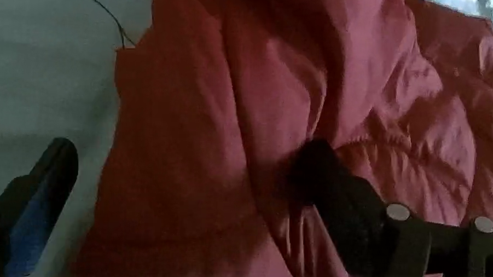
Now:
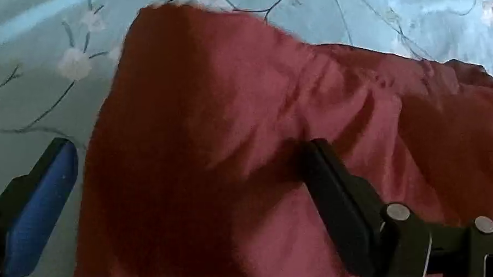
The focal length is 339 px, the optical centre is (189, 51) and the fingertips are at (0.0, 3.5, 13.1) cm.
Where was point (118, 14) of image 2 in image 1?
out of view
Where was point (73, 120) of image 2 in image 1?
out of view
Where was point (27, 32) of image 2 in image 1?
out of view
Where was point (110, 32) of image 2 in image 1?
out of view
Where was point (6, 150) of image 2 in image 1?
[33, 8]
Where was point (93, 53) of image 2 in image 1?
out of view
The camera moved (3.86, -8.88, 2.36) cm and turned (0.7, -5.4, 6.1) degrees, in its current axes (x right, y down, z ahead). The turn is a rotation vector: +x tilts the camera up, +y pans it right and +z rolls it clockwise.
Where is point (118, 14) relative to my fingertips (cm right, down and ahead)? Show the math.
In image 1: out of view, so can't triangulate
Depth ≈ 29.1 cm
Right of the camera = (x - centre x) × depth / focal length = (118 - 189) × 29.1 / 339 = -6.1 cm
Down from the camera = (y - centre y) × depth / focal length = (14 - 51) × 29.1 / 339 = -3.2 cm
From the fingertips = (right, down, depth) - fingertips = (-6.1, -3.2, 29.1) - (0.0, 3.5, 13.1) = (-6.1, -6.7, 16.0) cm
Between the fingers? no
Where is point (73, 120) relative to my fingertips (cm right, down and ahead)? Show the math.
In image 1: out of view, so can't triangulate
Depth ≈ 23.6 cm
Right of the camera ≈ -8.6 cm
Down from the camera ≈ 5.1 cm
From the fingertips = (right, down, depth) - fingertips = (-8.6, 5.1, 23.6) - (0.0, 3.5, 13.1) = (-8.6, 1.6, 10.5) cm
Between the fingers? no
